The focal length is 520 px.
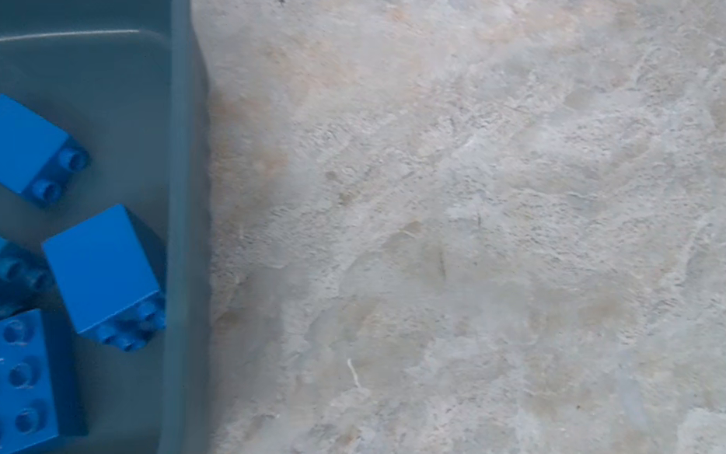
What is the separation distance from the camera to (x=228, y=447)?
0.707 ft

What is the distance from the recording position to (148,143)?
261 millimetres

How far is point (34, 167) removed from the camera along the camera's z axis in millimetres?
244

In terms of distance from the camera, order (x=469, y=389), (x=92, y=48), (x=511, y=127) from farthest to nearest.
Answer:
1. (x=92, y=48)
2. (x=511, y=127)
3. (x=469, y=389)

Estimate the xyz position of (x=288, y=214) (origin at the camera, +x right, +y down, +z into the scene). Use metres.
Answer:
(-0.033, -0.005, 0.249)

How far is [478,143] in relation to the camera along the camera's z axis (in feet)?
0.840

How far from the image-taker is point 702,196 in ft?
0.786

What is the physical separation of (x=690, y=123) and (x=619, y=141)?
40mm

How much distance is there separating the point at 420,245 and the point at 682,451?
0.463 ft

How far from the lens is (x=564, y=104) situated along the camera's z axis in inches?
10.28

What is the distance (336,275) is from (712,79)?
0.219 meters

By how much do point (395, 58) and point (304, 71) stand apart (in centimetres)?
4.6

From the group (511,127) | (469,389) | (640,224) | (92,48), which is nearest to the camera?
(469,389)

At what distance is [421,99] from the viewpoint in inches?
10.49

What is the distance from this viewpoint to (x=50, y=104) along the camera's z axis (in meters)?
0.272

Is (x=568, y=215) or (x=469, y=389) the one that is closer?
(x=469, y=389)

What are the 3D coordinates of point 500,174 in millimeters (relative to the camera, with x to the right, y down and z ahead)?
(68, -23, 250)

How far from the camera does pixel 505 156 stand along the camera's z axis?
25.3cm

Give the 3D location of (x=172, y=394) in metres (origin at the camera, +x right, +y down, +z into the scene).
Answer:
(-0.055, 0.047, 0.159)

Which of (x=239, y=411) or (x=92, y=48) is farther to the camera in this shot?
(x=92, y=48)

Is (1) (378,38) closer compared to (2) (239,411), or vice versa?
(2) (239,411)

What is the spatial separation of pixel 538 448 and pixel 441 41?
19.3 centimetres

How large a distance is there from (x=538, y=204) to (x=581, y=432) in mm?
99
